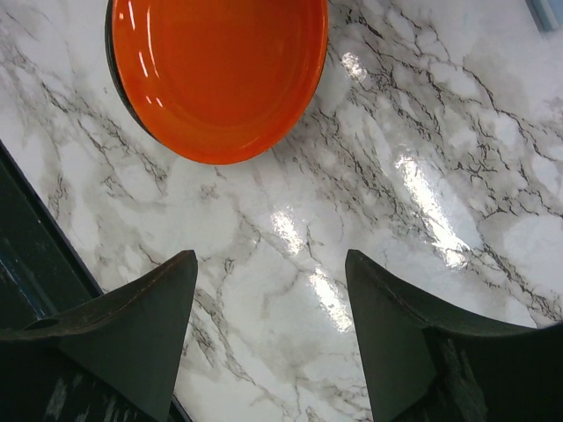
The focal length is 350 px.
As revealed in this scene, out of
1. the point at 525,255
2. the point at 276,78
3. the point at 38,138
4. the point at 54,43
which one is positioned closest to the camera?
the point at 276,78

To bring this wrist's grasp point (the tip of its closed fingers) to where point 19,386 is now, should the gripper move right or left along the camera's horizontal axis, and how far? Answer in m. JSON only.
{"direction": "left", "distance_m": 0.036}

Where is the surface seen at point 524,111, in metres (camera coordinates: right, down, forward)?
(0.155, -0.065, 0.219)

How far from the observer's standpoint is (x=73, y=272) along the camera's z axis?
0.32 m

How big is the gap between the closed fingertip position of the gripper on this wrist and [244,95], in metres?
0.12

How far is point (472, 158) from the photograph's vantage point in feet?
0.76

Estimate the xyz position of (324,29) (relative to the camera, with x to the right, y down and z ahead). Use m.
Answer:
(0.022, -0.098, 0.184)

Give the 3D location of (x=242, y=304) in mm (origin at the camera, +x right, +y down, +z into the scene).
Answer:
(-35, 77, 290)

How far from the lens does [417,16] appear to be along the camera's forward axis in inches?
8.54

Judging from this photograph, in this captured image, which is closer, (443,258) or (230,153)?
(230,153)

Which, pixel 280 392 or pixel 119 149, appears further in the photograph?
pixel 280 392

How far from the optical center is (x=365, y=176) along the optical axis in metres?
0.25

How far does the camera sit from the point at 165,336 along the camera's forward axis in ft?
0.36

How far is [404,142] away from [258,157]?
0.342 feet

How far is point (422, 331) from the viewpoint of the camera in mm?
67

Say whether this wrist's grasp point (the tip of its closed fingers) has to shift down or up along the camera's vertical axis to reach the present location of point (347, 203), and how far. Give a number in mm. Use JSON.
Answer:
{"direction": "up", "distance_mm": 26}

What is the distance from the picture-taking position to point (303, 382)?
0.30 metres

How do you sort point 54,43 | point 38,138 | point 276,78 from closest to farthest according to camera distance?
point 276,78
point 54,43
point 38,138

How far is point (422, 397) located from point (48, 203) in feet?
1.09

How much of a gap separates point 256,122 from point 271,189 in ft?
0.19

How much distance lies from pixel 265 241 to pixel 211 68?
0.13 m

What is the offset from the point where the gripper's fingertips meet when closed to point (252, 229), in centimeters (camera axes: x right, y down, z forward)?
(-1.8, -0.7, 12.3)

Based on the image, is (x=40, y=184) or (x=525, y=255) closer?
(x=525, y=255)

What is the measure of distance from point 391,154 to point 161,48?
0.559 feet

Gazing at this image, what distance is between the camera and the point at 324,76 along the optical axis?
236mm

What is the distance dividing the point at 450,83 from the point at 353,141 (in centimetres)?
7.2

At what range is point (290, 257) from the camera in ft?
0.89
